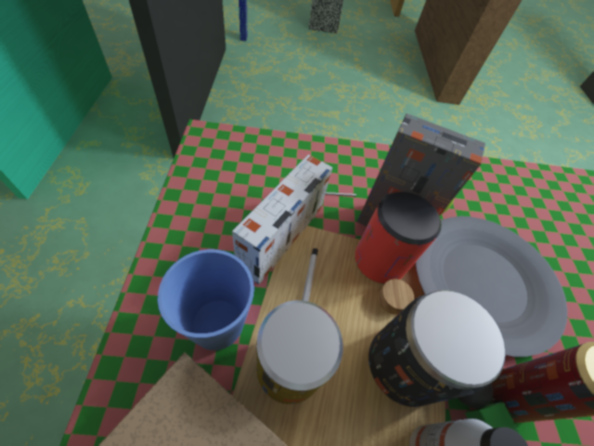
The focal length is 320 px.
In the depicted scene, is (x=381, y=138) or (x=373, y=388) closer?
(x=373, y=388)

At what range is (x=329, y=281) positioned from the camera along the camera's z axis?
427 mm

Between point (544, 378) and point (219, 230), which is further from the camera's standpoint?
point (219, 230)

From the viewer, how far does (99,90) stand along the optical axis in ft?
4.885

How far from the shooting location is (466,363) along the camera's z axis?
0.859ft

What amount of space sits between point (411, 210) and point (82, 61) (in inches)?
61.53

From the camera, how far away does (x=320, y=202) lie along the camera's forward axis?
46.7 cm

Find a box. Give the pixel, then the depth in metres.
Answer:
(425,164), 0.361 metres

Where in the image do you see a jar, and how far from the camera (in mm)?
[436, 350], 265 mm

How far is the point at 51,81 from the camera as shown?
3.900 feet

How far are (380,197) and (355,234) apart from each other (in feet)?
0.242

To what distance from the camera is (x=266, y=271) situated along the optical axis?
0.413 m

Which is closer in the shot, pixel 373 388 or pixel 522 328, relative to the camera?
pixel 373 388

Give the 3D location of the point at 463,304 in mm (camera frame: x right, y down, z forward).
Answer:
(151, 73, 292)

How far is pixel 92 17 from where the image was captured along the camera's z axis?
188.7 cm

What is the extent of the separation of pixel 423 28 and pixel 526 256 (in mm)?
2109

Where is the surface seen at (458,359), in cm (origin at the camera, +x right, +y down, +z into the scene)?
(13.1, 11.1, 26.3)

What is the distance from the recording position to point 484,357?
0.874 feet

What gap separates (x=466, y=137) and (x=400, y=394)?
0.280 m

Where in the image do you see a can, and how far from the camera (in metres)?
(396,236), 0.347 metres

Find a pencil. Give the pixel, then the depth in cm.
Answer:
[310,275], 42.0 cm
